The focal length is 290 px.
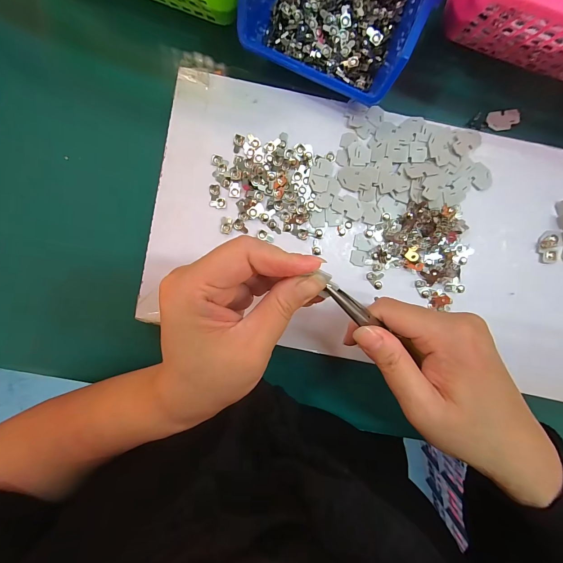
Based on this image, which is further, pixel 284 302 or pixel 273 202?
pixel 273 202

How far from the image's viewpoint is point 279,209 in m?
0.242

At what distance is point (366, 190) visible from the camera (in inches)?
9.48

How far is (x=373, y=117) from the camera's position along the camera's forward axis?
0.239 m

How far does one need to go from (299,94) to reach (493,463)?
28.0 centimetres

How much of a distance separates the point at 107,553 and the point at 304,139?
29.9 cm

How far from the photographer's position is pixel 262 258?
0.149 metres

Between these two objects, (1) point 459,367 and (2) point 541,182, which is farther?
(2) point 541,182

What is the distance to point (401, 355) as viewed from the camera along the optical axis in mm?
170

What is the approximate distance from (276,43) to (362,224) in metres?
0.161

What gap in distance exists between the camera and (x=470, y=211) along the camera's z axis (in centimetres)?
24.5

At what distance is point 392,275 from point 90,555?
0.870ft

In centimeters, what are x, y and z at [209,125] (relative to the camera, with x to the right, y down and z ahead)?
(-5.9, -12.6, 23.9)

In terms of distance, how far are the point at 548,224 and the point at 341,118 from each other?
7.61 inches

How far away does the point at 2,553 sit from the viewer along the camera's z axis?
0.513 ft

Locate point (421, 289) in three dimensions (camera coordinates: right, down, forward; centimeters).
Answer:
(11.8, 0.7, 24.8)

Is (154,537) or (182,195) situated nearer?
(154,537)

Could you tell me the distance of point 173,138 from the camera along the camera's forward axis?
237 mm

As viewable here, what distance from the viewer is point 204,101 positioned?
237mm

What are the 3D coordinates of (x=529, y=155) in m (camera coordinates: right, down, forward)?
(0.205, -0.104, 0.247)

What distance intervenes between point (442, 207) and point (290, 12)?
0.198 m
